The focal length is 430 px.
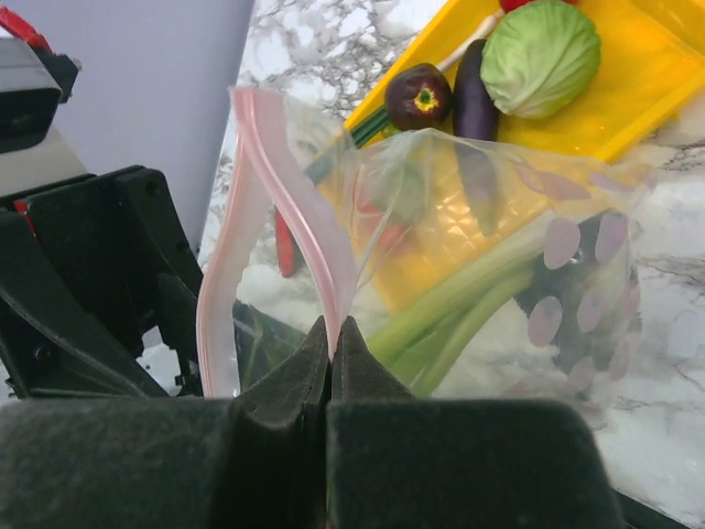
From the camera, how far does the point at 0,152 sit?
7.03 inches

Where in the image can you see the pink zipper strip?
(297, 209)

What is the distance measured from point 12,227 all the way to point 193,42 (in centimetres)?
74.0

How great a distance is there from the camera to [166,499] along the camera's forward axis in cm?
2.9

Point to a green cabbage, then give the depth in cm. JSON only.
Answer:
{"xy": [540, 55], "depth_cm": 36.5}

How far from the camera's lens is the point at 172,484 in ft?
0.097

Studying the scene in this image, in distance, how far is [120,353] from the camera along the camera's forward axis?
0.179 m

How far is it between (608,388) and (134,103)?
2.584ft

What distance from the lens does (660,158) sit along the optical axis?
37.8cm

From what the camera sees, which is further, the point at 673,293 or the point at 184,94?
the point at 184,94

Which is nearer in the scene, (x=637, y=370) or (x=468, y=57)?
(x=637, y=370)

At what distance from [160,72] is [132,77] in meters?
0.050

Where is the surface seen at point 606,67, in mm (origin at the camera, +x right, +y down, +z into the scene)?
(239, -190, 407)

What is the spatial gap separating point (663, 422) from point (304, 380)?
1.307 ft

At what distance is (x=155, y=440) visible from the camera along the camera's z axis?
0.032 metres

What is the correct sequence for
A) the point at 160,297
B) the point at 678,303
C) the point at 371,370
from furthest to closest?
1. the point at 678,303
2. the point at 160,297
3. the point at 371,370

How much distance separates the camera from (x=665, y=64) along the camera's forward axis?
0.379 meters

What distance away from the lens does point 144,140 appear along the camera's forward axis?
2.459 ft

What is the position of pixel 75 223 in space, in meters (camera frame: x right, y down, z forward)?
(-0.128, -0.020, 0.195)
